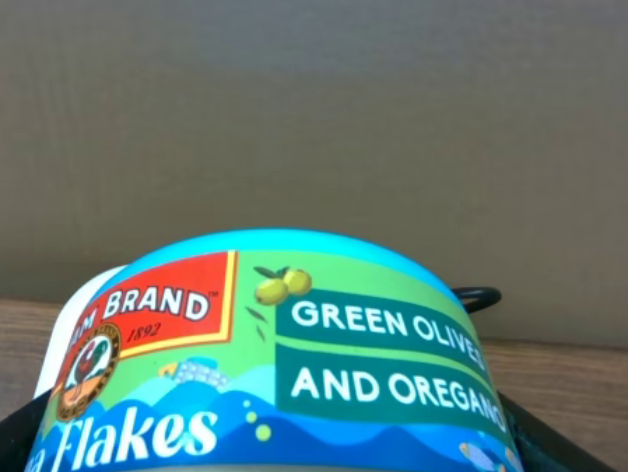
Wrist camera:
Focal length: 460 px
Is the surface at (467, 413) or is the surface at (452, 150) the farther one from the camera?
surface at (452, 150)
Compute the depth of the surface at (224, 95) in camera coordinates. I need it in mm. Number only.
185
The surface at (242, 219) closer than 500mm to the lens? Reply YES or NO.
YES
Where along the depth axis is the surface at (508, 392), counting from the camera in mm? Number only.
236
If I'm looking through this camera, how far away is the surface at (569, 199) in mm? Number only.
220
